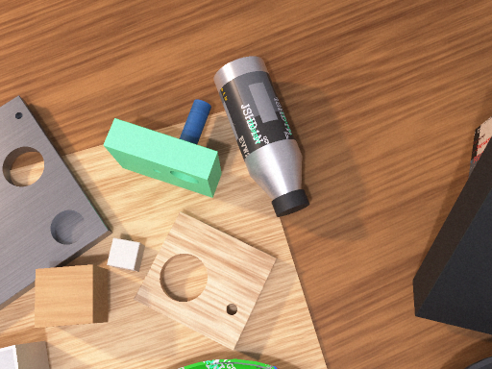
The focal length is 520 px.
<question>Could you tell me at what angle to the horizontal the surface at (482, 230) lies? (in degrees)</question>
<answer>55 degrees.</answer>
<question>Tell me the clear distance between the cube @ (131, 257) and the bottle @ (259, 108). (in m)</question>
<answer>0.109 m.</answer>
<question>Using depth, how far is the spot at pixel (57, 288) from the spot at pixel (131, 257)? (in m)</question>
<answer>0.062 m.</answer>
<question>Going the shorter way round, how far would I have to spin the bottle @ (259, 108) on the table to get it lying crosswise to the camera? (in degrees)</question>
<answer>70 degrees.</answer>
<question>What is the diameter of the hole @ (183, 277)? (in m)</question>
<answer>0.040 m.</answer>
